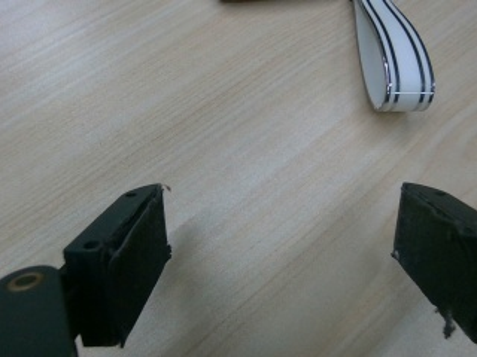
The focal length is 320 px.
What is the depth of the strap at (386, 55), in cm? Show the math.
Actual size ≈ 2.7 cm
Edges: (359, 59), (425, 50)
Apparent size = √((425 − 359)² + (59 − 50)²) = 67 px
Distance = focal length × actual size / apparent size = 320 × 2.7 / 67 = 12.9 cm
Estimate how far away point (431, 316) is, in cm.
10.3
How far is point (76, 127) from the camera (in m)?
0.130
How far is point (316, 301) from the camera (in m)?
0.105
